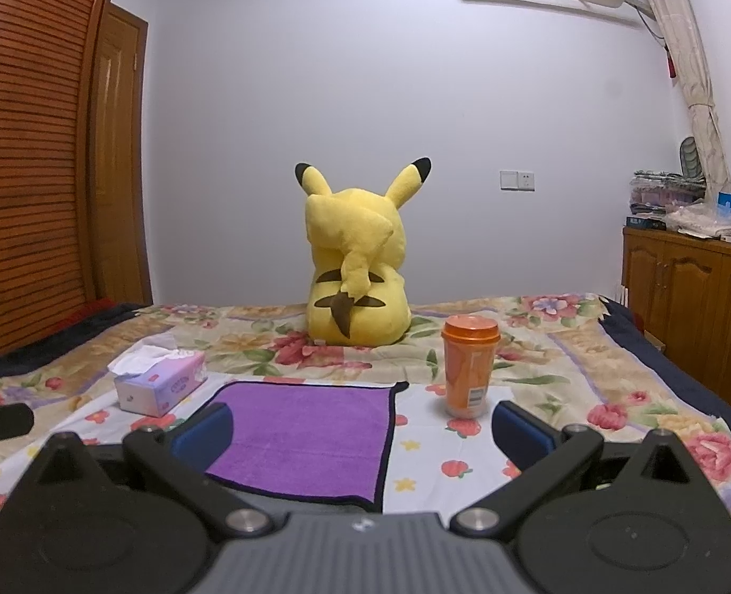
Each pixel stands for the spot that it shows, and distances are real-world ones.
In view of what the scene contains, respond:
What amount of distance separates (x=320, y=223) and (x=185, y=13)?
6.462 feet

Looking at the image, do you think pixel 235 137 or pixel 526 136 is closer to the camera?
pixel 526 136

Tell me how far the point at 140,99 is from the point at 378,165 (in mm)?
1434

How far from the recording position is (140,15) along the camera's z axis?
62.40 inches

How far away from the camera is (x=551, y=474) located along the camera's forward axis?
66mm

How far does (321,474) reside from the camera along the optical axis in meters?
0.407

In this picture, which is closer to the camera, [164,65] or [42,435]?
[42,435]

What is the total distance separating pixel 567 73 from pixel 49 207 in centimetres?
219.8

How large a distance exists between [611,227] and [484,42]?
1.124 meters

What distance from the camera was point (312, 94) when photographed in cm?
173.1

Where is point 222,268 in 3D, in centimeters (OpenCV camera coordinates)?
(-75.2, -15.3, 197.8)

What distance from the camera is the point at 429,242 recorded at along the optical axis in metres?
1.833

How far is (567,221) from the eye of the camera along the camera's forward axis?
1.722 metres

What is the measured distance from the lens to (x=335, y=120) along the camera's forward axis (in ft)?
5.746

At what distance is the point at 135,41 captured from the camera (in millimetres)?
1605

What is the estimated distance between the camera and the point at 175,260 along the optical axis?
6.559 feet

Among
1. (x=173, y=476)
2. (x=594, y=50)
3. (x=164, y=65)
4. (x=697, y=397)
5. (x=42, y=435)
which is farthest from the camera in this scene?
(x=164, y=65)

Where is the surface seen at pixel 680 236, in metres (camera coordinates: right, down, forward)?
(1.246, -0.255, 1.172)

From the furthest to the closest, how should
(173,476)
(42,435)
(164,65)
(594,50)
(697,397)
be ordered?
1. (164,65)
2. (594,50)
3. (697,397)
4. (42,435)
5. (173,476)

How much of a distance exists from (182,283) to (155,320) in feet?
3.627

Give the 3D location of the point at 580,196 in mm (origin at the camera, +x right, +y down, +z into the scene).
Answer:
(1053, -505, 1682)

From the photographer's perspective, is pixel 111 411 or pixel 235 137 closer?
pixel 111 411

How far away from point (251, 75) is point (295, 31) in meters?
0.323
